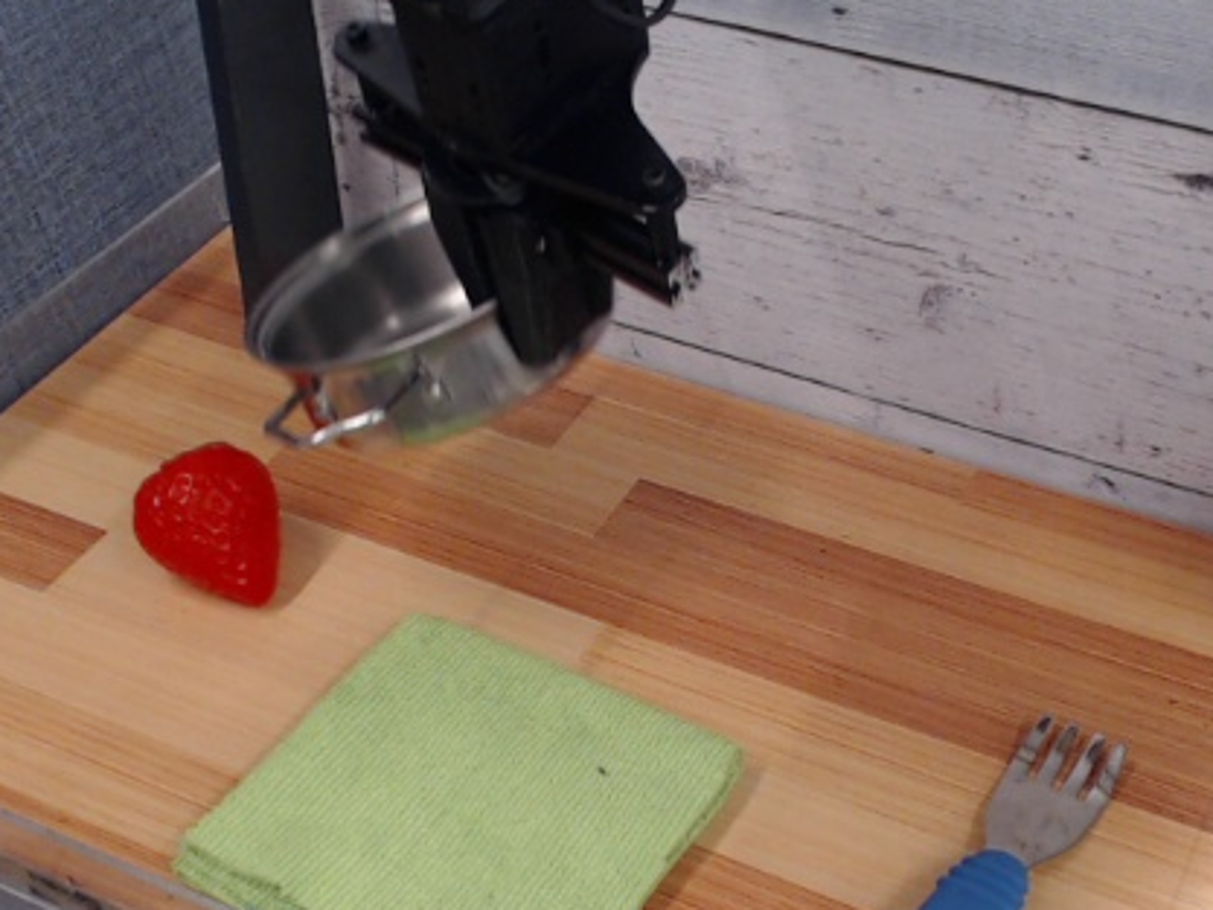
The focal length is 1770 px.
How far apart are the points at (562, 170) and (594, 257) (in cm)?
2.5
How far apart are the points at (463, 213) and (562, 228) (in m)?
0.027
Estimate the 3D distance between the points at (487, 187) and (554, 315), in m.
0.032
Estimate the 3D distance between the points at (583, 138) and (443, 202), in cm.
4.2
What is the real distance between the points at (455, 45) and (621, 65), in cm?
4.5
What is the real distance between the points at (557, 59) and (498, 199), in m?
0.042
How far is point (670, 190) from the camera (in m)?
0.364
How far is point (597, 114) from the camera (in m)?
0.380
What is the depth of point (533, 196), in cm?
38.9
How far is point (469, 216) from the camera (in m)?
0.406
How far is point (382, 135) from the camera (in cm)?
42.1
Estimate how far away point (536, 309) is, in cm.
40.8
